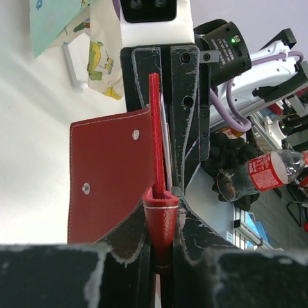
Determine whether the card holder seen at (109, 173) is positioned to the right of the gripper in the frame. No
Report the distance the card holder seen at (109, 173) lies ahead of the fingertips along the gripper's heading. About 1 in
